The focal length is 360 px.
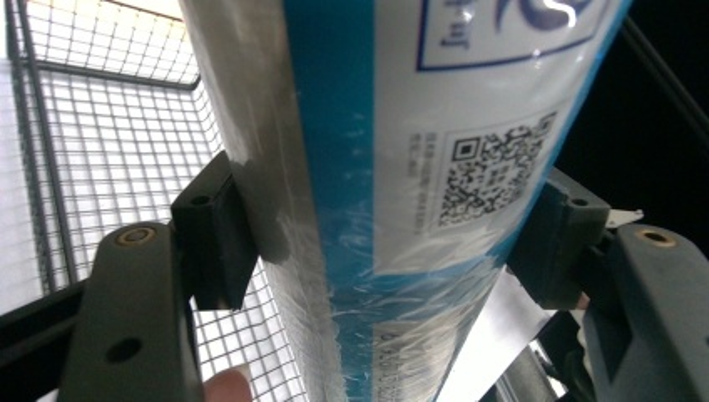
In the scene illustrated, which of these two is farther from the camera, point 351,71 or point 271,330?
point 271,330

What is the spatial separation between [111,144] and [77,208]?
0.066 meters

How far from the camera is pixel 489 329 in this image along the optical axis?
0.532 meters

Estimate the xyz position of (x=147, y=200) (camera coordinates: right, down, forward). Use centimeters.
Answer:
(-16.7, -0.1, 29.3)

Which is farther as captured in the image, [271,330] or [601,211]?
[271,330]

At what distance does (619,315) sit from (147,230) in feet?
0.319

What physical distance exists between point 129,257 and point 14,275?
0.743 feet

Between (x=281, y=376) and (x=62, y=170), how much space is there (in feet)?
0.751

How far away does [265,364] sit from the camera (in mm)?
292

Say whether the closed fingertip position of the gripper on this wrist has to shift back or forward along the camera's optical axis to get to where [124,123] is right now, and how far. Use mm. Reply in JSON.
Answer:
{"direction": "forward", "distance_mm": 208}

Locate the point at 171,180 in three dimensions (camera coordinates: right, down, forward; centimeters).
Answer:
(-16.1, -1.9, 31.7)

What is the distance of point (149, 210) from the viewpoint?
0.948 ft

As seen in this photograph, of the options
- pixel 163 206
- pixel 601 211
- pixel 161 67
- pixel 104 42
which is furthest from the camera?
pixel 161 67

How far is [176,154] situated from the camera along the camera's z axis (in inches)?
13.15

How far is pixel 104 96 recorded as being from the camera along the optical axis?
1.037 feet

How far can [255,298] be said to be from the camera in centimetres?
31.4

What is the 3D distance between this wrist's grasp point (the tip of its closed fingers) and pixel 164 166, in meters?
0.275

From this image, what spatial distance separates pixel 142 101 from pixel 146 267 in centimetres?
33.8

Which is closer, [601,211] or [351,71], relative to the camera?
[351,71]

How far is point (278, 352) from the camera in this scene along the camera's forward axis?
0.303 metres

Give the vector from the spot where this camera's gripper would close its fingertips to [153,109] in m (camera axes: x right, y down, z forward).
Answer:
(-0.196, -0.082, 0.235)

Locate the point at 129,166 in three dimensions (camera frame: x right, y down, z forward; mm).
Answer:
(-186, -29, 299)

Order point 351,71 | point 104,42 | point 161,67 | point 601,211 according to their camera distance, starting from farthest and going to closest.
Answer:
1. point 161,67
2. point 104,42
3. point 601,211
4. point 351,71

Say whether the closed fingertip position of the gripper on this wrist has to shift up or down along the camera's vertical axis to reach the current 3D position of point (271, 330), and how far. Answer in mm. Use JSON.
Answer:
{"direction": "down", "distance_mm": 115}

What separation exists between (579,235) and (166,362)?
0.272 ft

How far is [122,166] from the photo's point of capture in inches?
11.62

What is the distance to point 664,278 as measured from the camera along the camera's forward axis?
62 mm
